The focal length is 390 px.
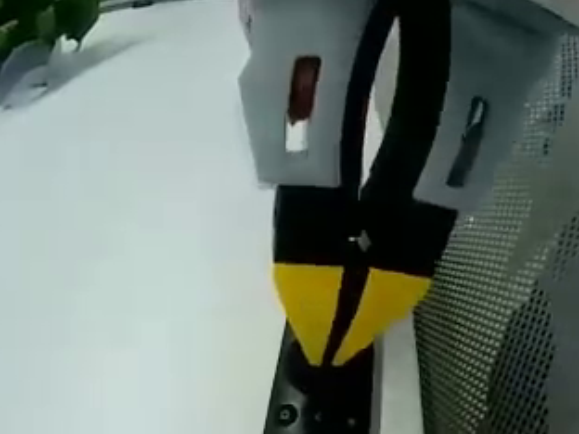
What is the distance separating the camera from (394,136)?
4.12 inches

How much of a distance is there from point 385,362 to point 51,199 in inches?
10.11

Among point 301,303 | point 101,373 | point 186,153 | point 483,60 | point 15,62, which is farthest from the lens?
point 15,62

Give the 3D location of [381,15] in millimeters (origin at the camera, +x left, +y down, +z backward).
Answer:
(-21, -51, -86)

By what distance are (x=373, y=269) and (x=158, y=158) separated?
23.2cm

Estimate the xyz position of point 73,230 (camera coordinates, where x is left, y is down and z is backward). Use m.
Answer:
(0.139, 0.001, -0.227)

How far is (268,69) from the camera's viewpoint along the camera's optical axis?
8.8 cm

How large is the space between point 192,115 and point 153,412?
0.284 meters

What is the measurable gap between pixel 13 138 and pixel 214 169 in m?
0.282

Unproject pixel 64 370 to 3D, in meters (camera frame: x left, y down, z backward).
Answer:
(0.106, 0.064, -0.149)

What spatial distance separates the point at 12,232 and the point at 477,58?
0.931 feet

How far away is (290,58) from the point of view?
87mm

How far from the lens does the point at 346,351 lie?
12.5cm

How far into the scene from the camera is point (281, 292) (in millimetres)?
112

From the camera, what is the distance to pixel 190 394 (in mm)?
143

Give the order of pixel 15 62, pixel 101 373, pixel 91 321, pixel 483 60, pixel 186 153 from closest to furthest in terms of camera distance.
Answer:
1. pixel 483 60
2. pixel 101 373
3. pixel 91 321
4. pixel 186 153
5. pixel 15 62

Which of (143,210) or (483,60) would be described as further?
(143,210)

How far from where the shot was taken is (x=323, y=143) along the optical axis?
0.314ft

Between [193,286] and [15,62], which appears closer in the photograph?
[193,286]

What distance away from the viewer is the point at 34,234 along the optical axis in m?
0.226

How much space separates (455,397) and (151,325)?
0.150 meters

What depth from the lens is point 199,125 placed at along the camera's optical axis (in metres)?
0.340

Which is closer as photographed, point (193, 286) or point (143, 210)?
point (193, 286)
